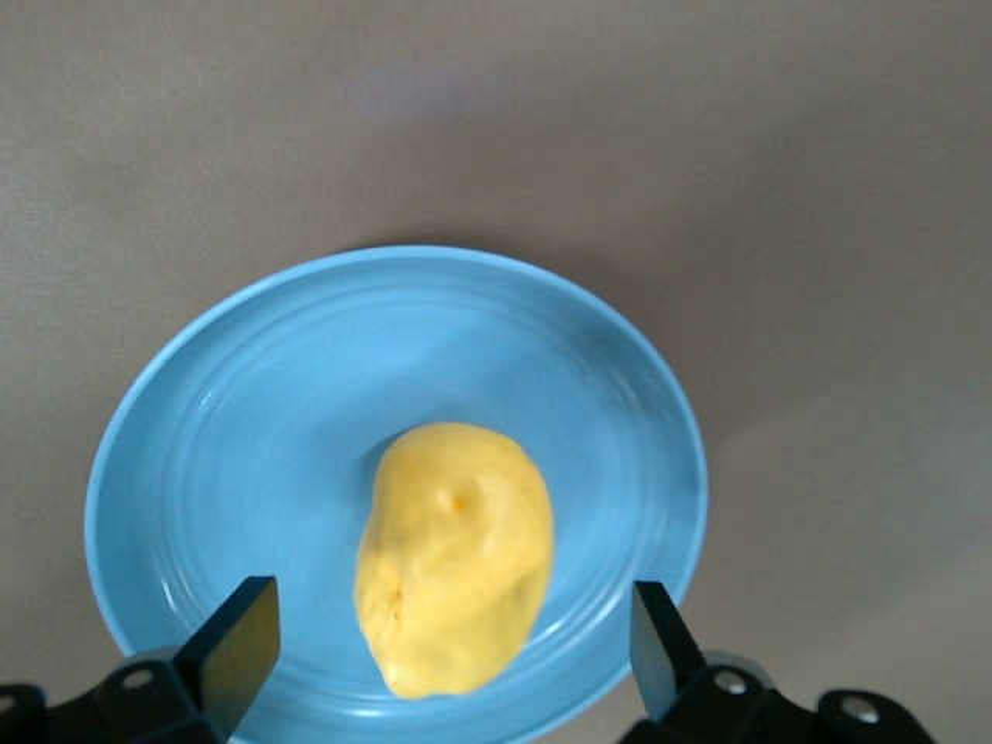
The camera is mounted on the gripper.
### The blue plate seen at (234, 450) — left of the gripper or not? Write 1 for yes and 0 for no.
1

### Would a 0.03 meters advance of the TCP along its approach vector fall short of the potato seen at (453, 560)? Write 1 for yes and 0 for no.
0

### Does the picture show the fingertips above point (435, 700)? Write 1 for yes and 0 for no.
1

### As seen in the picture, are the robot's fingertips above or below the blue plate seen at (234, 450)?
below

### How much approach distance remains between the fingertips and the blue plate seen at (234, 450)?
1.4 inches

